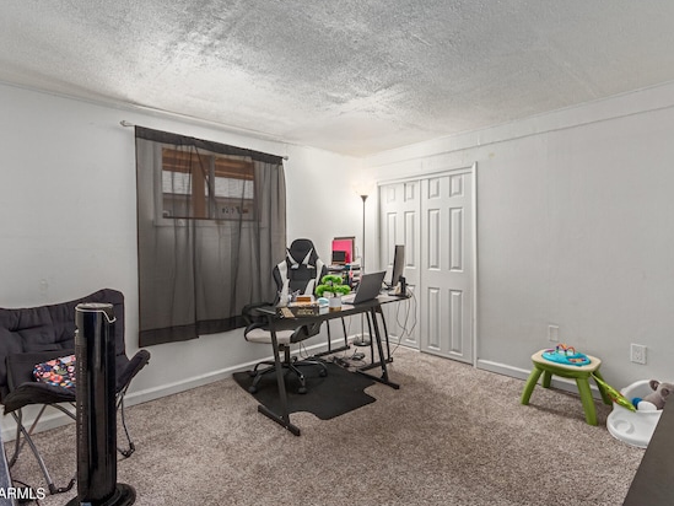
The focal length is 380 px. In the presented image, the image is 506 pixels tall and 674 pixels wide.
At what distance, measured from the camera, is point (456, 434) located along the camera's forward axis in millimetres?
2494

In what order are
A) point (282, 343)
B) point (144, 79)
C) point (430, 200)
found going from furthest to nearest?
point (430, 200), point (282, 343), point (144, 79)

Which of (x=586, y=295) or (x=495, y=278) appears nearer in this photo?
(x=586, y=295)

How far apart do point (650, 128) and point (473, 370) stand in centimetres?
252

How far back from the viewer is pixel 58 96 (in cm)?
283

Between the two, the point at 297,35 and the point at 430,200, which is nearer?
the point at 297,35

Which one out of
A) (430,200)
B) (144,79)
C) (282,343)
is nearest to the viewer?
(144,79)

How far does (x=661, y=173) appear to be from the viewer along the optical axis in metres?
2.67

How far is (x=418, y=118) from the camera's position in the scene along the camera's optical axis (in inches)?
135

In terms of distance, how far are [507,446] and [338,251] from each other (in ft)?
8.95

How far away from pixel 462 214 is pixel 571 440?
2.26 meters

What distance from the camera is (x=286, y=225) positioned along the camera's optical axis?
4169 mm

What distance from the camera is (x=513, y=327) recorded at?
3511mm

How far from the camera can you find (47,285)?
2800 millimetres

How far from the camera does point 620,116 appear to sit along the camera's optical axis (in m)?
2.84

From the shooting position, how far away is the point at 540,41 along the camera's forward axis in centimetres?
210

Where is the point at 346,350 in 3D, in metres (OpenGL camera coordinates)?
(0.12, -1.17, -4.49)

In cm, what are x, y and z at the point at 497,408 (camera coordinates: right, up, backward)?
(125, -120, -286)

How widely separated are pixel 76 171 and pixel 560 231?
154 inches

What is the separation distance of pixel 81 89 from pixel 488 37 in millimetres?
2747

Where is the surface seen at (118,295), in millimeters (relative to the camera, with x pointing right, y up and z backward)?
(-1605, -313, -2844)

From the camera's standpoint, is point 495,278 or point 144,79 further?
point 495,278

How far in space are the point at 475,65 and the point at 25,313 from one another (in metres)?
3.33
